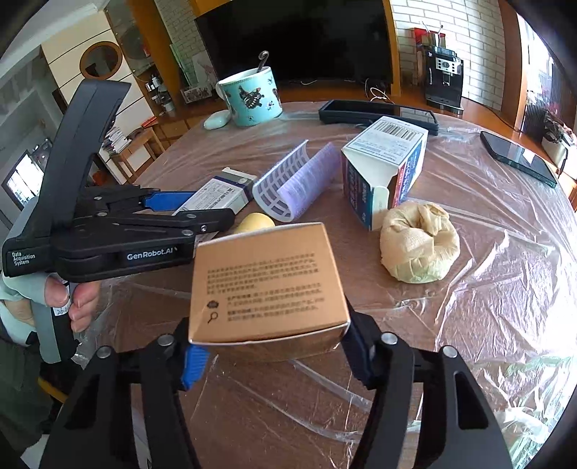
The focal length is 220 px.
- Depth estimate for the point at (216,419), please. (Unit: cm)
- 9.7 cm, roughly.
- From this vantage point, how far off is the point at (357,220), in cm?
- Close to 15.6 cm.
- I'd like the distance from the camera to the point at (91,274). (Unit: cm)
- 7.8 cm, roughly.
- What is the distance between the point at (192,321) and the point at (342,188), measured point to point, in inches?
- Estimated: 6.1 in.
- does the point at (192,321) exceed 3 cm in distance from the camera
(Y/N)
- Y
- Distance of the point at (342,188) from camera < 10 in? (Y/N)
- Y
